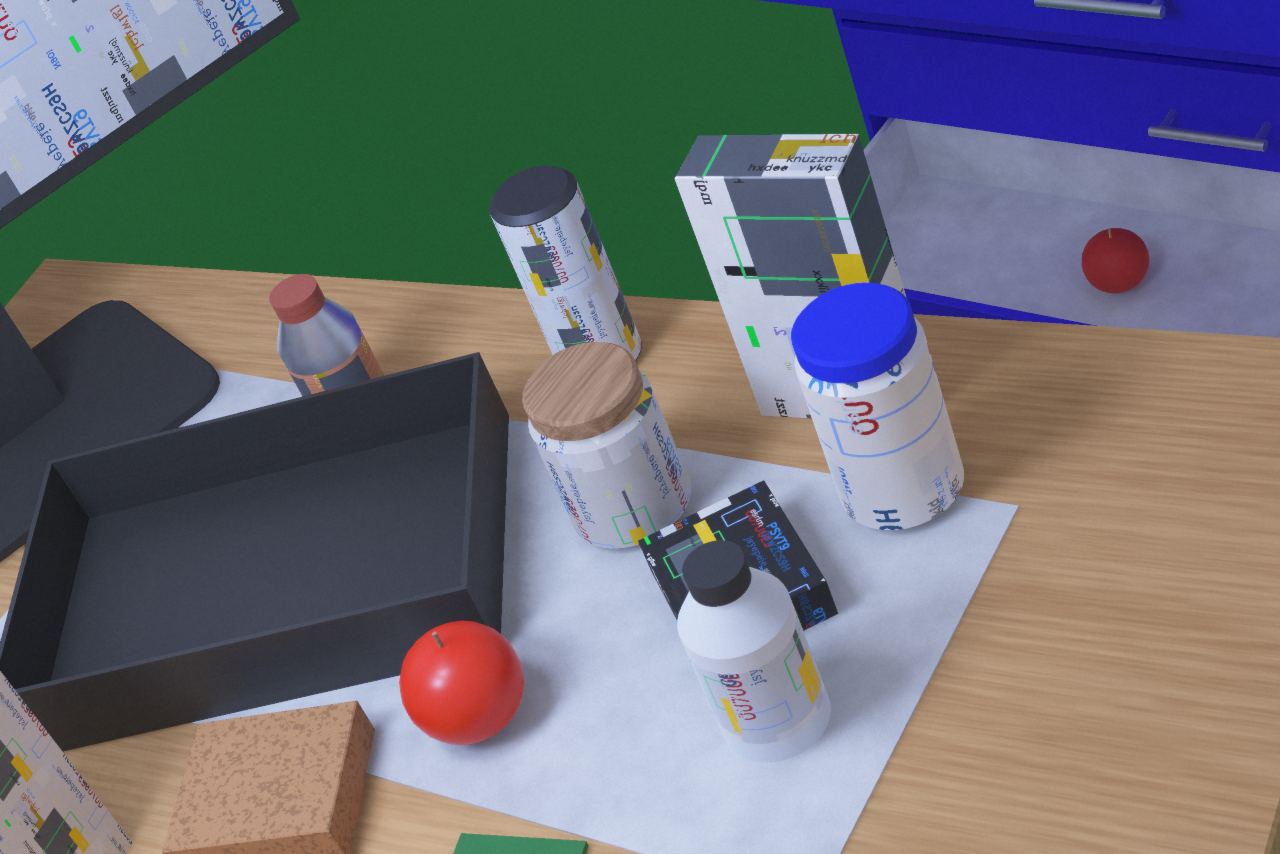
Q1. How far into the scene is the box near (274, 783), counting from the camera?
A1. 1117mm

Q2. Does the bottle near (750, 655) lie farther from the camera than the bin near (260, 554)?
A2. nope

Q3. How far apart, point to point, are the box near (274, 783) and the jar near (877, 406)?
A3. 364mm

